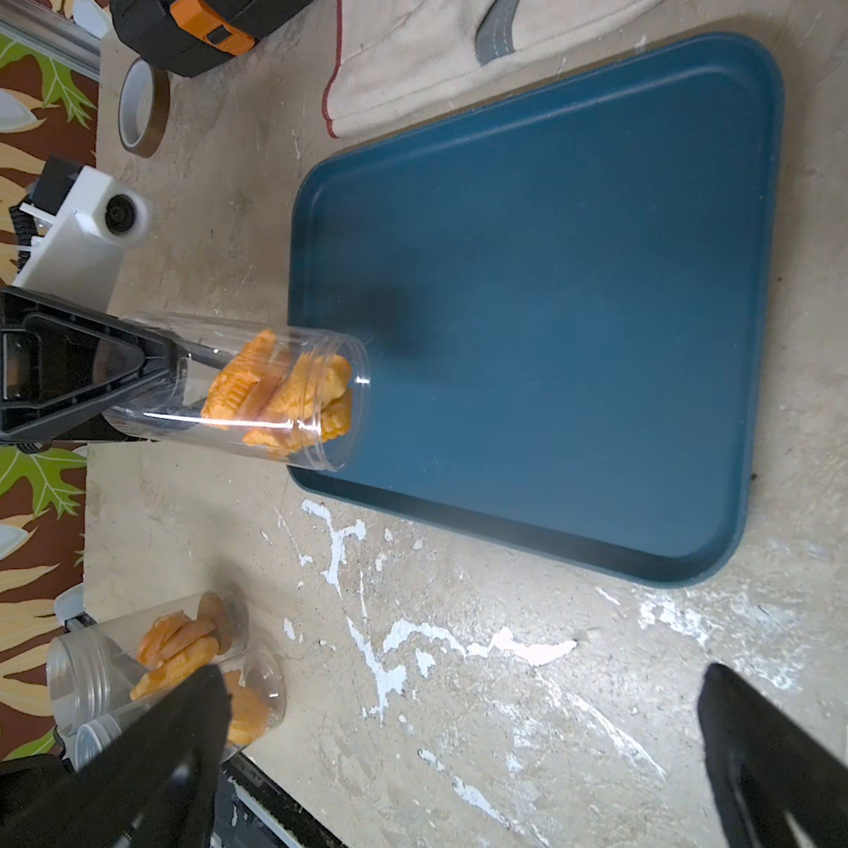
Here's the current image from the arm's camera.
1. Estimate how much forward motion is left before the fingertips draw even with the tray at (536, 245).
(A) 393 mm
(B) 54 mm
(C) 203 mm
(D) 105 mm
C
2. Work out how far left or right the tray is from the claw.
(A) 38 mm to the right
(B) 38 mm to the left
A
3. Tell me whether the tray is above or below the gripper axis in the wrist view, and how far.
(A) 53 mm down
(B) 53 mm up
B
